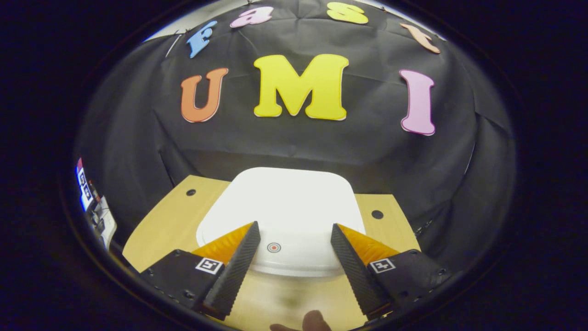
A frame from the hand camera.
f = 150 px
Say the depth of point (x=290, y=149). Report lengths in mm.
approximately 562 mm
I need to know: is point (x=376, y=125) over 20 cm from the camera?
yes
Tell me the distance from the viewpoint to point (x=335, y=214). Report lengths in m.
approximately 0.172 m
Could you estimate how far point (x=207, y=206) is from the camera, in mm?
approximately 519 mm
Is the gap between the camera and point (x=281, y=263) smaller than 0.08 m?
no
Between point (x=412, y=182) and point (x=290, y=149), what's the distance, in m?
approximately 0.601 m
